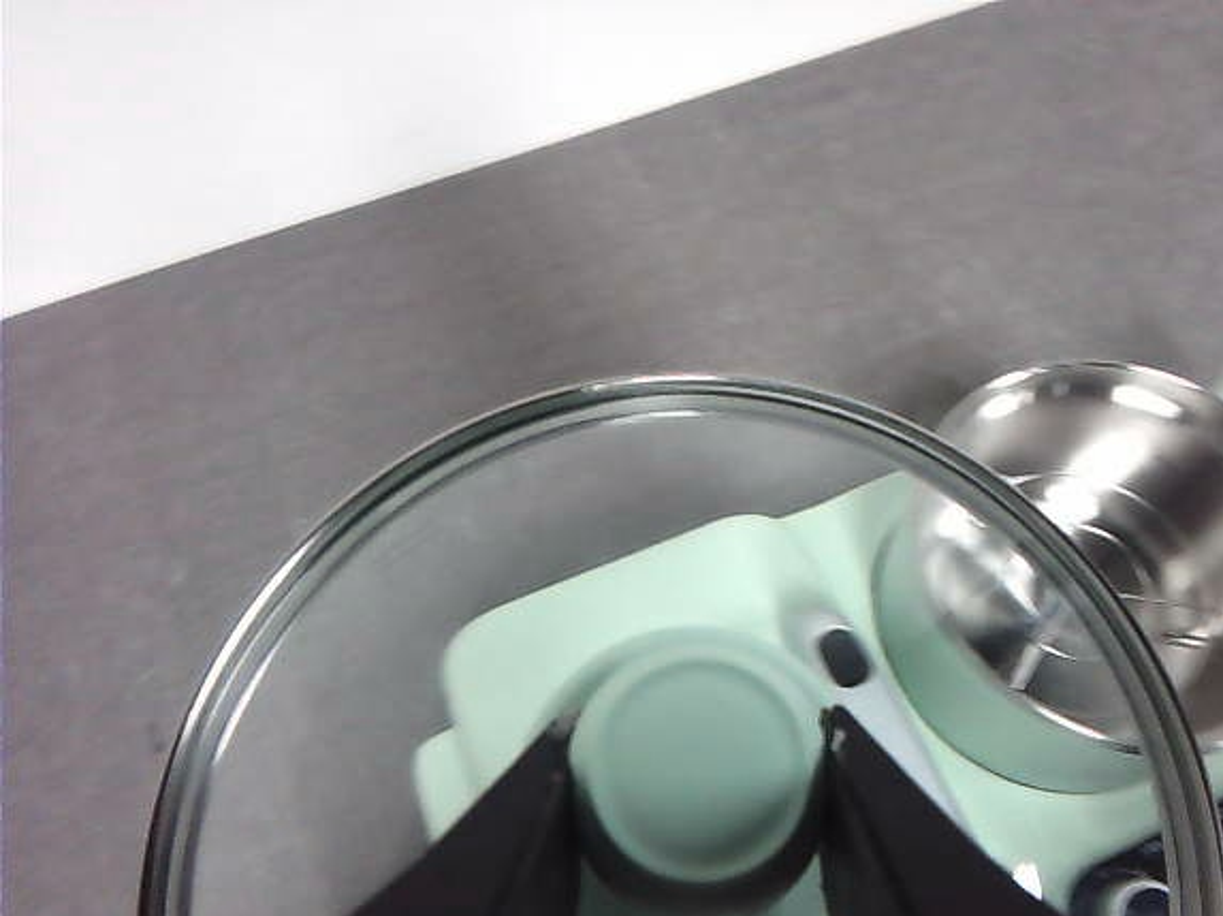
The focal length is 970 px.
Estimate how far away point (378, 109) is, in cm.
55.2
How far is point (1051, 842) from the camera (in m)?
0.40
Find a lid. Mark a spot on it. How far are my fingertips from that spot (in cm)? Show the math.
Where the fingertips would meet: at (706, 746), depth: about 12.3 cm
Lid: at (647, 560), depth: about 41.6 cm
Forward = object depth - fingertip depth = 41.6 - 12.3 = 29.3 cm
Right of the fingertips: about -2.3 cm
Down from the fingertips: about -0.9 cm
Straight-line distance = sqrt(forward^2 + right^2 + down^2) = sqrt(29.3^2 + (-2.3)^2 + (-0.9)^2) = 29.4 cm
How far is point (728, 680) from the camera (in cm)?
10.9
